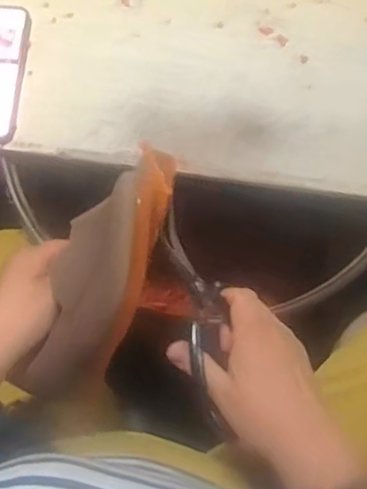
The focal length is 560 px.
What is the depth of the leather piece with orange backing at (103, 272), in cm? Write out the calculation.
Endpoints: (146, 145), (59, 398)
Real span: about 19.8 cm
Apparent span = sqrt((146 - 59)^2 + (398 - 145)^2) = 268 px
Distance from the camera = focal length * real span / apparent span = 560 * 19.8 / 268 = 41.4 cm
